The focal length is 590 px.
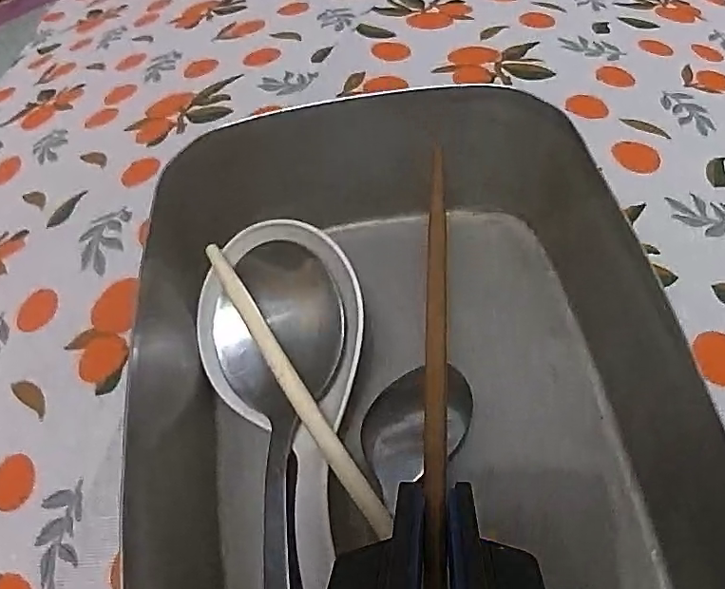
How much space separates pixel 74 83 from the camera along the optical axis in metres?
0.340

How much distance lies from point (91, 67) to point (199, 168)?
253 mm

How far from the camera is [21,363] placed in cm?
19.8

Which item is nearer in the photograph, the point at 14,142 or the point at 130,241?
the point at 130,241

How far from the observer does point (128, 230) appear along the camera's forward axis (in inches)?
9.16

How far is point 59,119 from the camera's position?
1.015ft

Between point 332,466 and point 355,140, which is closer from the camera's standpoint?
point 332,466

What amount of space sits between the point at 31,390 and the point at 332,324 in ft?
0.398

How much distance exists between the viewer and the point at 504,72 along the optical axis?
273mm

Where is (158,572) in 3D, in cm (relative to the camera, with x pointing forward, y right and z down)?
(10.6, -4.4, 5.6)

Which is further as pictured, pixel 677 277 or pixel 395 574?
pixel 677 277

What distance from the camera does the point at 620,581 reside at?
0.414 feet

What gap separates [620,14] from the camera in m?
0.315

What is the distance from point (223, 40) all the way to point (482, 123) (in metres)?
0.226

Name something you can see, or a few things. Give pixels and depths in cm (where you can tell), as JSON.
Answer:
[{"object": "dark wooden chopstick", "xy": [434, 316], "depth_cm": 15.6}, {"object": "metal tray", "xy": [636, 316], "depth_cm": 13.2}, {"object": "large ladle spoon", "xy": [274, 316], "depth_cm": 16.5}, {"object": "pale chopstick", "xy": [295, 378], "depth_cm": 14.9}, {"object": "small spoon", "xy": [413, 417]}]

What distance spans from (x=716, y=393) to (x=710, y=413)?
6.8cm

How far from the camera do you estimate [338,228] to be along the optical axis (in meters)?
0.209

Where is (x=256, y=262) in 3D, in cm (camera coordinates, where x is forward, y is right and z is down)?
(17.2, -3.2, -1.0)
